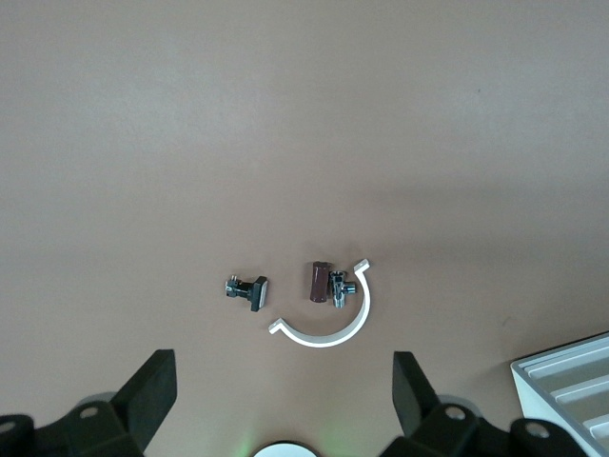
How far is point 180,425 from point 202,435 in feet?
0.15

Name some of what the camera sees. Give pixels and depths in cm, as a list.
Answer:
- cabinet (571,382): 59.1 cm

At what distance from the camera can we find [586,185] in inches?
22.70

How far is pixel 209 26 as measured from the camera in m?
0.52

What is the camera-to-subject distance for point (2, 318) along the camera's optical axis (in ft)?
2.04

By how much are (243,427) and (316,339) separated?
230 millimetres

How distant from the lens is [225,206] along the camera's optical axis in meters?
0.58

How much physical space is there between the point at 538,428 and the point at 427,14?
1.853 feet

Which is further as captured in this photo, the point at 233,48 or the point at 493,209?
the point at 493,209

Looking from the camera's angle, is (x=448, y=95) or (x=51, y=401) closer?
(x=448, y=95)

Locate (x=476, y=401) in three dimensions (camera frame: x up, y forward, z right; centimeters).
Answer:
(-30.9, 66.9, 30.9)

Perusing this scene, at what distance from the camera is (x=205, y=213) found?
582 millimetres

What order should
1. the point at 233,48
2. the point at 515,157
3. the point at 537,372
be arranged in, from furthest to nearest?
the point at 537,372, the point at 515,157, the point at 233,48

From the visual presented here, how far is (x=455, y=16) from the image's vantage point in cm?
51.8

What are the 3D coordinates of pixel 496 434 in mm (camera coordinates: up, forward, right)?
(-57, 103, 53)

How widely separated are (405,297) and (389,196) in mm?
174

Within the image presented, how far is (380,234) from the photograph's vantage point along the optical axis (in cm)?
59.2

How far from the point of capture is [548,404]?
1.751 ft
